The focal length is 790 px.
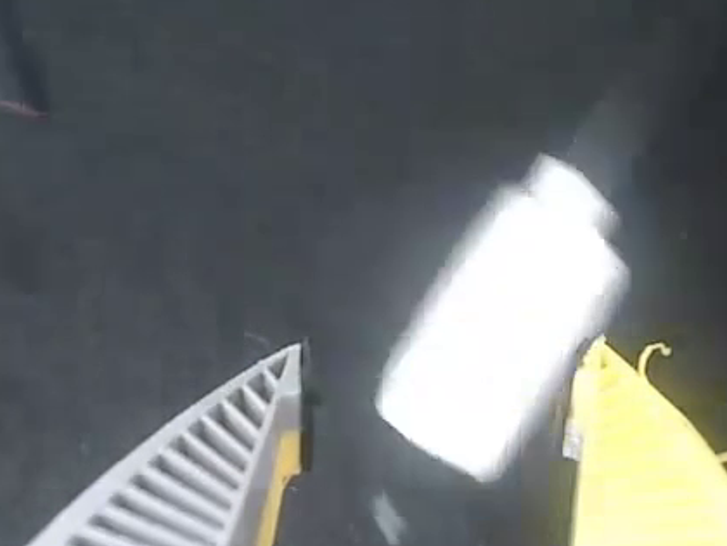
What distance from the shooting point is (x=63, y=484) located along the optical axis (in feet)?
0.62

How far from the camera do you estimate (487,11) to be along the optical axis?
16.0cm

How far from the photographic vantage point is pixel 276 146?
17.1 cm

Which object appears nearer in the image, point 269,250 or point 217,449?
point 217,449

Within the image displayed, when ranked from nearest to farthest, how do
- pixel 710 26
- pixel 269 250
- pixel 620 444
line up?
pixel 620 444
pixel 710 26
pixel 269 250

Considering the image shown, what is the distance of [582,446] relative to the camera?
10.2 centimetres

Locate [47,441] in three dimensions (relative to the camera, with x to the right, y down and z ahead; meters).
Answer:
(-0.073, 0.039, 0.187)

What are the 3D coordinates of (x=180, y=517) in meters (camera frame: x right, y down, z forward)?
(-0.021, 0.028, 0.092)

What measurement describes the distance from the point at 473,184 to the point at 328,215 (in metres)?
0.03

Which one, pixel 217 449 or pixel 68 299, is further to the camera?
pixel 68 299

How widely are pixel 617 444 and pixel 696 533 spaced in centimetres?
1.7

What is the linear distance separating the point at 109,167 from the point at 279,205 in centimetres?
4.0

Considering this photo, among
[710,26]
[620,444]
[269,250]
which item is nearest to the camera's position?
[620,444]

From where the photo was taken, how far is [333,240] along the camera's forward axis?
0.557 feet

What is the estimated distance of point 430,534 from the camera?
0.17 m

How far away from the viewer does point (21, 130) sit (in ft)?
0.60

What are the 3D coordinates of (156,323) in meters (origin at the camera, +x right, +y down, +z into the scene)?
(-0.046, 0.011, 0.179)

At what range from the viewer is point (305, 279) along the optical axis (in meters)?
0.17

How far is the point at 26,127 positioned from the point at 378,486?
0.11 meters

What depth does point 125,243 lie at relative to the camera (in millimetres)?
179

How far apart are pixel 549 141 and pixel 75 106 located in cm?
10.5

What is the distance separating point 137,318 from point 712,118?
129 millimetres
